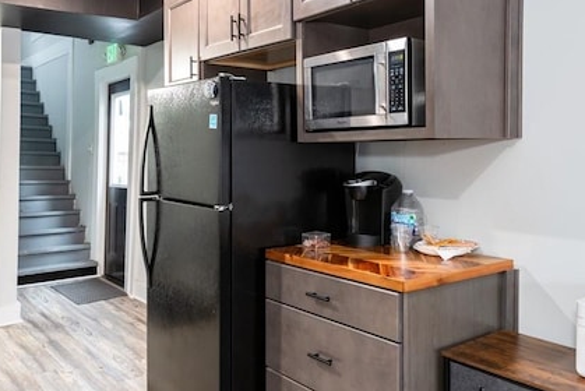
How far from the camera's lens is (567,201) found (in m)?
2.00

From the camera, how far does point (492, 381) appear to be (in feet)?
5.93

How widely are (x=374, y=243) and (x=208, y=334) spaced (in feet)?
2.66

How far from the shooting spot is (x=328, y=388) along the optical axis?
212cm

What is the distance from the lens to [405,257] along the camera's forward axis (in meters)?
2.17

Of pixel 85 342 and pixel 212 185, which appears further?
pixel 85 342

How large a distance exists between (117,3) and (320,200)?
2.13 meters

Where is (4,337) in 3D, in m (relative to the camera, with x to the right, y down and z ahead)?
(-2.06, 1.01, 3.98)

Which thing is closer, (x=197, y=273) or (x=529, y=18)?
(x=529, y=18)

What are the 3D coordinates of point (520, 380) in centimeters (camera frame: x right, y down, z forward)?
(69, 56, 173)

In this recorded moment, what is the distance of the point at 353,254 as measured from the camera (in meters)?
2.22

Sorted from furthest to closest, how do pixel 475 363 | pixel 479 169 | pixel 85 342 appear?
pixel 85 342, pixel 479 169, pixel 475 363

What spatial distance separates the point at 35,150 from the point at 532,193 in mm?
6342

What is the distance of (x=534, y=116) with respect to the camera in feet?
6.79

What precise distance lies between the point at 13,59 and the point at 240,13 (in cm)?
235

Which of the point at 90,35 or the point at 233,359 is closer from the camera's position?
the point at 233,359

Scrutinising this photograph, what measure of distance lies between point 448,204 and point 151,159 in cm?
147

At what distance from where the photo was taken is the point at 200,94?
2.37 m

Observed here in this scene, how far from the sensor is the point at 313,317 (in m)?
2.16

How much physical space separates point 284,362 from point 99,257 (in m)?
3.98

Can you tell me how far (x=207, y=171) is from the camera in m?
2.34

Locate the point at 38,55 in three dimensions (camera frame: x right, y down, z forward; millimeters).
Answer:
(-3565, -1969, 7575)

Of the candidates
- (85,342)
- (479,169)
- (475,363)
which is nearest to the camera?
(475,363)
